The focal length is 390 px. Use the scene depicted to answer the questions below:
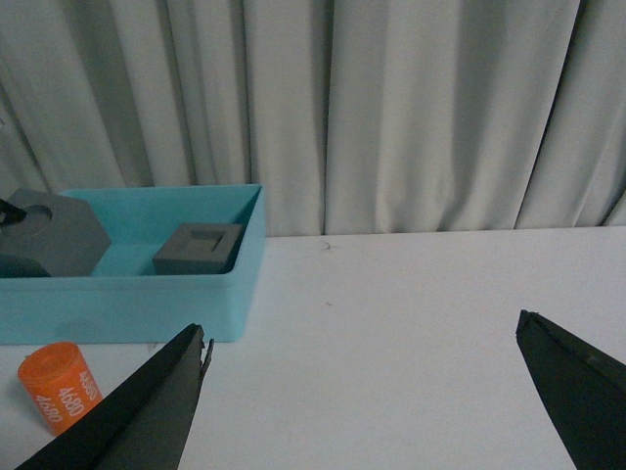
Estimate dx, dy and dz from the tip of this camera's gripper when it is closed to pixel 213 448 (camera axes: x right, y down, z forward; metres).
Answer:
(-0.097, 0.164, 0.244)

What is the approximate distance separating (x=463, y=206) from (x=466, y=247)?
0.220 feet

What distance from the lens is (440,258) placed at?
58.8 cm

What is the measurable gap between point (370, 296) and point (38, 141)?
516mm

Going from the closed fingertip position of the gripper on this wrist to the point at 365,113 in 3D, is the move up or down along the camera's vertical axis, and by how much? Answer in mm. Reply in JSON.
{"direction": "up", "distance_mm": 196}

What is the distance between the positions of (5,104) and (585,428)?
692 mm

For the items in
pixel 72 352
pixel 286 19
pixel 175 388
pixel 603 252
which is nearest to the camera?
pixel 175 388

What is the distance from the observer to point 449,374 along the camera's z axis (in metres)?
0.405

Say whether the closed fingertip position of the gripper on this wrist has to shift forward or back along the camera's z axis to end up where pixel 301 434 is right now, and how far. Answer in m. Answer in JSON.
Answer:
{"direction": "forward", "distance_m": 0.253}

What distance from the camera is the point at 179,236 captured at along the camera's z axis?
497 mm

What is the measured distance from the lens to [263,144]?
55.8cm

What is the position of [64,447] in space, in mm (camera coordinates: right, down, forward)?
(-40, 33, 62)

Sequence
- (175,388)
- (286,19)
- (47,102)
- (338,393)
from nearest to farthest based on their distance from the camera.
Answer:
(175,388), (338,393), (286,19), (47,102)

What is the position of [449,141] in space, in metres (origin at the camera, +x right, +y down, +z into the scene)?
(0.201, -0.145, 0.573)

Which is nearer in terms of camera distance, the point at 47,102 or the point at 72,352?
the point at 72,352

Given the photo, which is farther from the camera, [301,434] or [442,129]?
[442,129]

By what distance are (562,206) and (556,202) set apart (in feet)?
0.053

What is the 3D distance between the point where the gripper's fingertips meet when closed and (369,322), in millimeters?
388

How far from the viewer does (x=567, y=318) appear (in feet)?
1.542

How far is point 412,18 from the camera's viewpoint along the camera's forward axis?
18.84 inches

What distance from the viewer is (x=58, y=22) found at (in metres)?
0.472

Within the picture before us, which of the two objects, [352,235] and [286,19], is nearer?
[286,19]

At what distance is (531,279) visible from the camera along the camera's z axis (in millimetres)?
537

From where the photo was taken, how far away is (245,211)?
1.975ft

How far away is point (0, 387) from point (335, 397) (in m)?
0.354

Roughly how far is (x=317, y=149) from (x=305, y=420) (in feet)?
1.224

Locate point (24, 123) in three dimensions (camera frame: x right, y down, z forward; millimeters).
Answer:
(-401, -161, 536)
